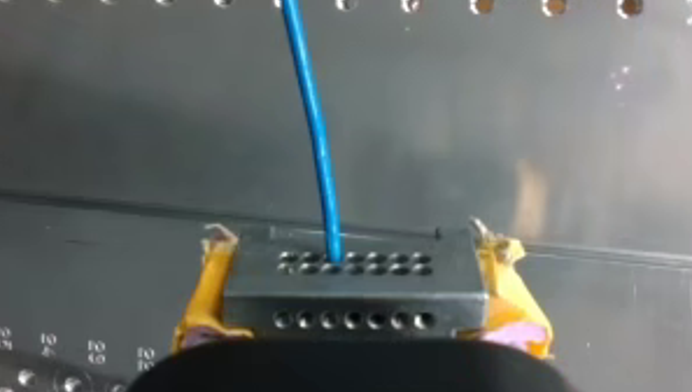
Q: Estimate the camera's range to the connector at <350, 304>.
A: It's 0.111 m away.
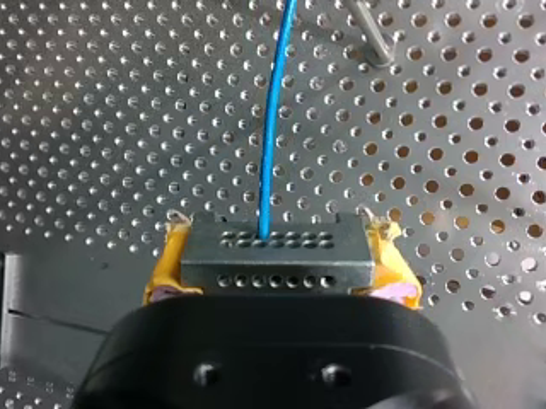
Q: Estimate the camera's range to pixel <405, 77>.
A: It's 0.323 m away.
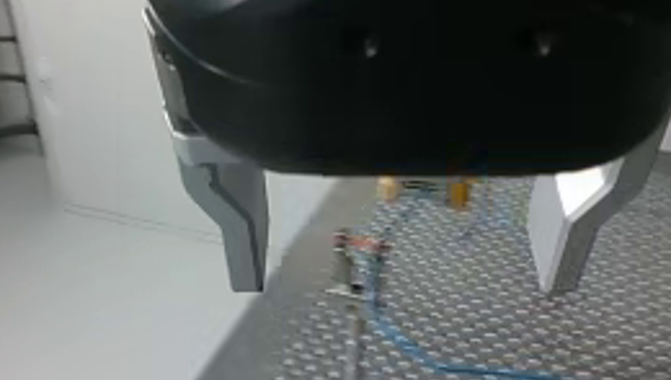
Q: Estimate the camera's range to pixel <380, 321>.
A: It's 0.685 m away.
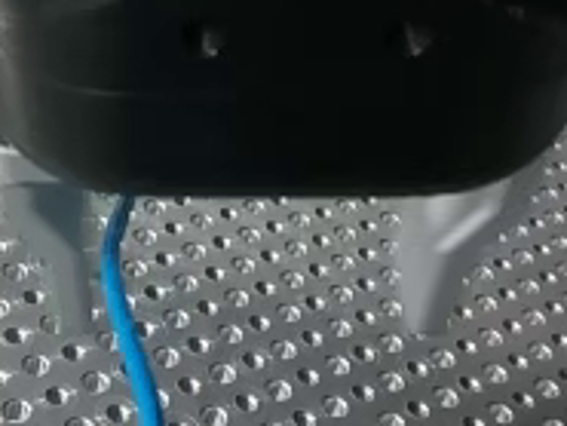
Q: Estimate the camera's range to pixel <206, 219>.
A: It's 0.381 m away.
